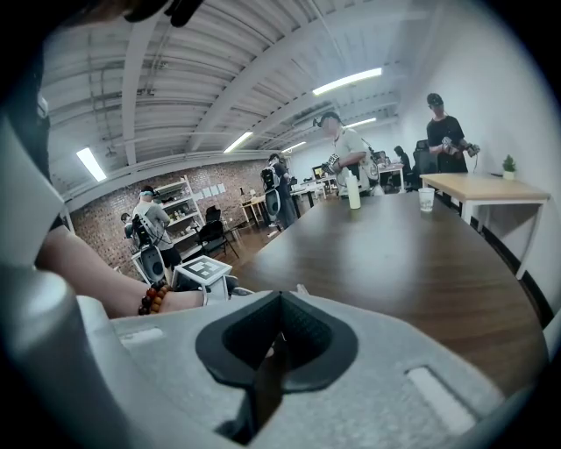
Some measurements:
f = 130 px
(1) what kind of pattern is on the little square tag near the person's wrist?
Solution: black and white blocky marker
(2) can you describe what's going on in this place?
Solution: it's a big open workspace with a white ceiling, bright strip lights and a brick wall at the back. several people are standing around, some wearing gear on their backs or holding devices. a dark wooden table stretches out in front of the camera with a few things on it.
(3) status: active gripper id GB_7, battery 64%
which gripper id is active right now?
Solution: GB_7
(4) ok so point x=230, y=122 and the bottle at x=354, y=191, which one is further away from the camera in this shot
Solution: point x=230, y=122
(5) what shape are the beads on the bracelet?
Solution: they're round.
